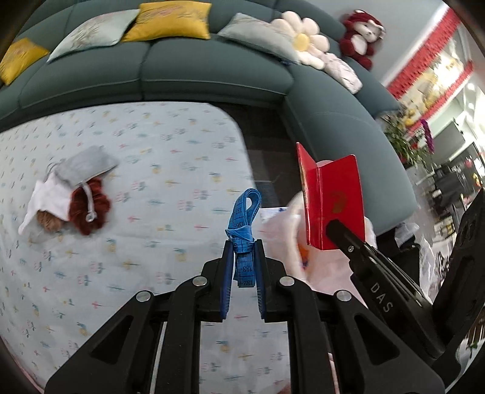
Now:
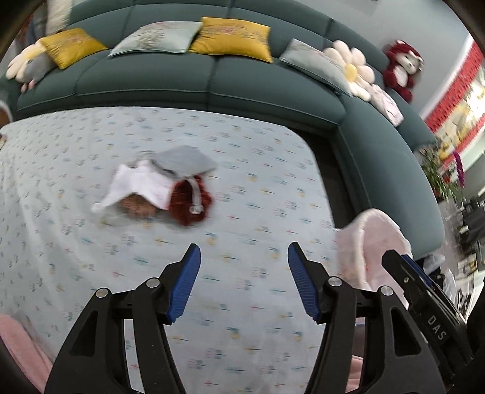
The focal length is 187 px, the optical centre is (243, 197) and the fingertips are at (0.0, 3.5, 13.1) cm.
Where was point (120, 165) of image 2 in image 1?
[36, 182]
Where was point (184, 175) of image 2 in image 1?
[79, 182]
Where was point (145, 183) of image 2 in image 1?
[50, 197]
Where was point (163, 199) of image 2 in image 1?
[65, 210]
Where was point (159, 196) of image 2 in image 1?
[62, 208]
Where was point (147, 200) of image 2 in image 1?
[52, 214]
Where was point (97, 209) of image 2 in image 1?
[21, 231]
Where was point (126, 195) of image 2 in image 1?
[35, 213]
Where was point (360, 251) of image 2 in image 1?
[293, 243]
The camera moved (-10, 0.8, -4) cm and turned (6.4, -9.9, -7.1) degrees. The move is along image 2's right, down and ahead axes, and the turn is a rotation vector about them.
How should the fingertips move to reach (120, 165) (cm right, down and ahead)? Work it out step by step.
Same point in image 1: (36, 182)
Lens distortion: too large to triangulate
Estimated depth ≈ 25.5 cm
Right of the camera ≈ -20.0 cm
Down from the camera ≈ -5.1 cm
Offset = (right, down, depth) − fingertips = (-20.0, -5.1, 25.5) − (0.0, 3.5, 13.1) = (-20.0, -8.6, 12.4) cm
Would closing now pinch that exact spot? no
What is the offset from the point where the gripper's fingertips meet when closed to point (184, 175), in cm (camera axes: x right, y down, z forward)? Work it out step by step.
Same point in image 1: (79, 182)
Lens distortion: too large to triangulate
Estimated depth ≈ 25.1 cm
Right of the camera ≈ -8.3 cm
Down from the camera ≈ -3.1 cm
Offset = (right, down, depth) − fingertips = (-8.3, -3.1, 25.1) − (0.0, 3.5, 13.1) = (-8.3, -6.6, 12.0) cm
Would closing now pinch that exact spot? no
